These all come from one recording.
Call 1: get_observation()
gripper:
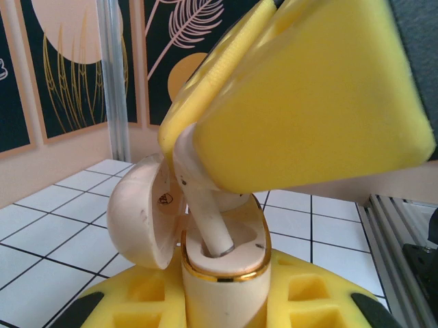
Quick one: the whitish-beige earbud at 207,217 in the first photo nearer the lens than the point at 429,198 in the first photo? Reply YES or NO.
YES

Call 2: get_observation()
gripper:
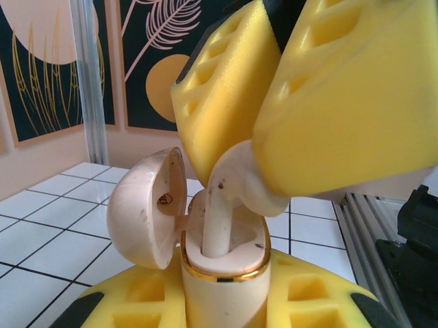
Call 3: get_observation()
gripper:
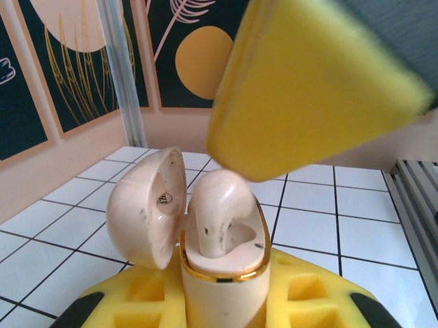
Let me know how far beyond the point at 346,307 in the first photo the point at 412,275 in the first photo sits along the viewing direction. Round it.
36 centimetres

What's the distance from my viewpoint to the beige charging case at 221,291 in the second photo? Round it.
6 centimetres

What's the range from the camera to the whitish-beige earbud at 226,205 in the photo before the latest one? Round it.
6 centimetres

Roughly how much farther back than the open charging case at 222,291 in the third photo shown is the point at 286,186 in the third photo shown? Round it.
51 centimetres

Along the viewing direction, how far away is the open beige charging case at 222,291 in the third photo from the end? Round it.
6 centimetres

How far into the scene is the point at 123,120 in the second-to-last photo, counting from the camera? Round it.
80 centimetres

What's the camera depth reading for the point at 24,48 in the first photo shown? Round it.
54 centimetres

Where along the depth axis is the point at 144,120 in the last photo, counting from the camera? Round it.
84 centimetres

